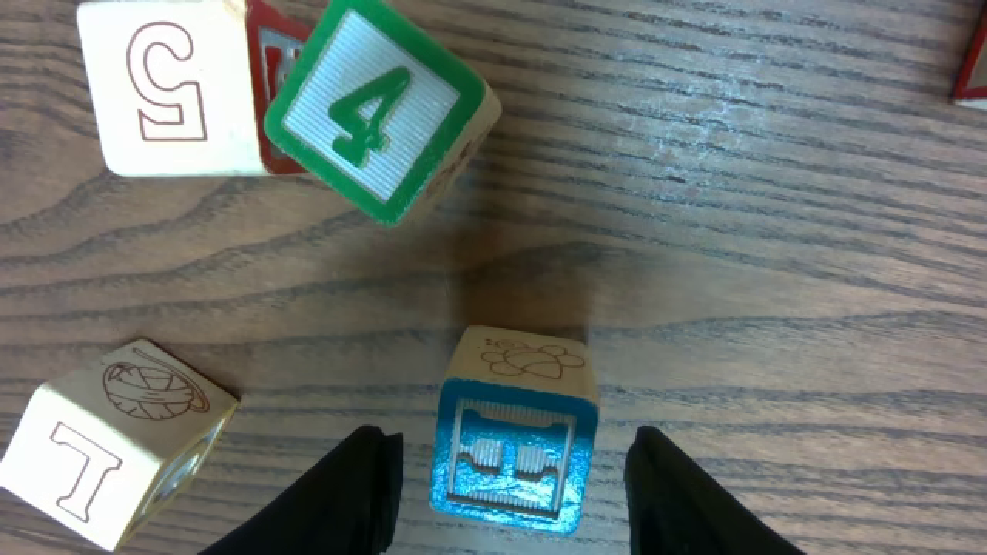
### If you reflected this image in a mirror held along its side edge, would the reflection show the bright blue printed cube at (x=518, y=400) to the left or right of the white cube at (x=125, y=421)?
Left.

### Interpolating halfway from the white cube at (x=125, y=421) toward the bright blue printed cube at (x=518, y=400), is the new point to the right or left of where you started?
Right.

